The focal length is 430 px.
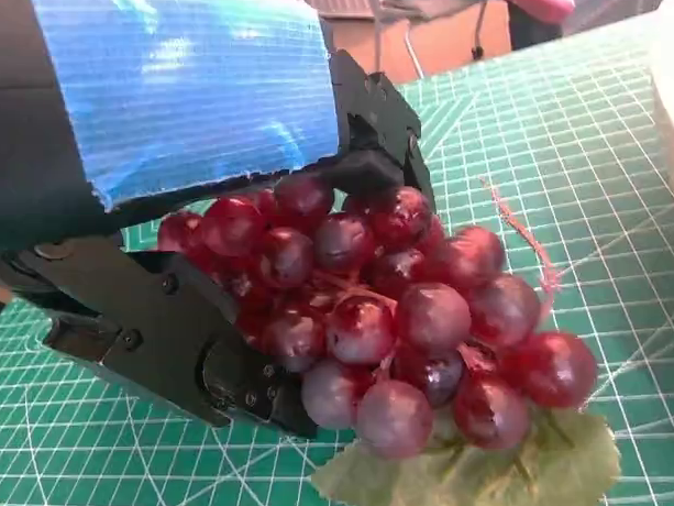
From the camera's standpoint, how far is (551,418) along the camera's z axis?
88 mm

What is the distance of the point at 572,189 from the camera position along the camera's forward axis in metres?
0.15

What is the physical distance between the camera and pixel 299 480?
11.3 cm

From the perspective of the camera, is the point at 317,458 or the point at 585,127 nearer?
the point at 317,458

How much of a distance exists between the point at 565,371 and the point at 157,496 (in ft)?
0.38

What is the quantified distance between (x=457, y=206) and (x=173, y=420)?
0.13m

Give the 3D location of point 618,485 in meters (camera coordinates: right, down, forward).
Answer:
(0.058, 0.048, 0.088)

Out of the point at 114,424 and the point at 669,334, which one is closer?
the point at 669,334

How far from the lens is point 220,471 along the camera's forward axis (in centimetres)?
12.4

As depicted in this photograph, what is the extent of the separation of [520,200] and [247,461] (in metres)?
0.13

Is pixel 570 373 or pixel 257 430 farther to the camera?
pixel 257 430

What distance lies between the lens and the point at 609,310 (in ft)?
0.38

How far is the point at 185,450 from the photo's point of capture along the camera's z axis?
133mm

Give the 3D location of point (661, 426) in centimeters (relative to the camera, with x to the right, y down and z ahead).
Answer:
(7.1, 3.8, 9.3)

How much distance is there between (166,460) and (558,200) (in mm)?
156

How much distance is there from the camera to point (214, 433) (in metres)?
0.13

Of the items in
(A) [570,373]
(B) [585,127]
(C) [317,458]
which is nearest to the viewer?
(A) [570,373]

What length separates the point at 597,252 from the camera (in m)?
0.13

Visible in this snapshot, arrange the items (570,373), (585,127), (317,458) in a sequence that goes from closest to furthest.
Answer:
(570,373)
(317,458)
(585,127)

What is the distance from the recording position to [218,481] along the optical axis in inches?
4.79

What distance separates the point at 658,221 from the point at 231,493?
5.84 inches

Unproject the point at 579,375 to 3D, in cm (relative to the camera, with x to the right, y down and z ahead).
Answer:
(4.7, 2.4, 8.3)
